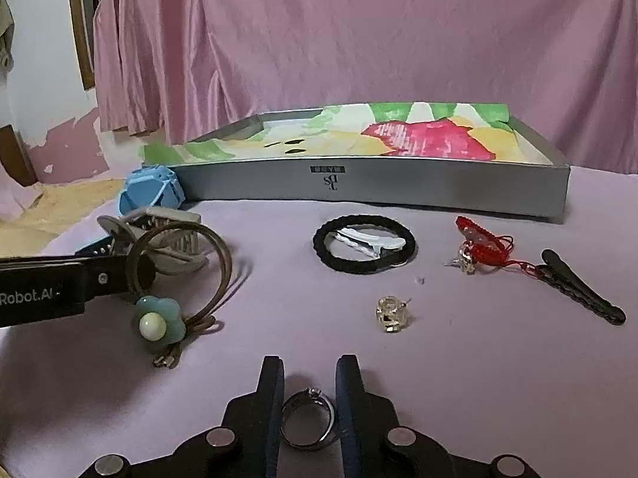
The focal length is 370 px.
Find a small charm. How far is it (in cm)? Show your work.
Position in the image: (391, 312)
Opposite edges: (393, 296), (393, 332)
Size in the image = 332 − 296 = 36 px
True size ≈ 1.5 cm
Depth = focal length × true size ÷ size in the image = 370 × 1.5 ÷ 36 = 15.4 cm
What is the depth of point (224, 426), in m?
0.083
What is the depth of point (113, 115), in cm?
141.4
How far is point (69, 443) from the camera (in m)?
0.110
